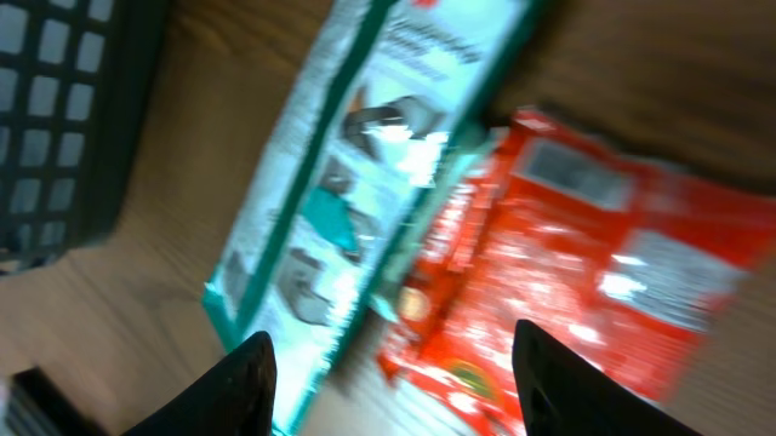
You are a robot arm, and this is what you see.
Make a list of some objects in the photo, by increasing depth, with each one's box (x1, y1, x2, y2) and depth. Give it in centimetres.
- white green snack package: [205, 0, 541, 435], 17.9 cm
- red snack bag: [377, 151, 510, 380], 19.9 cm
- black plastic object: [0, 0, 167, 274], 26.7 cm

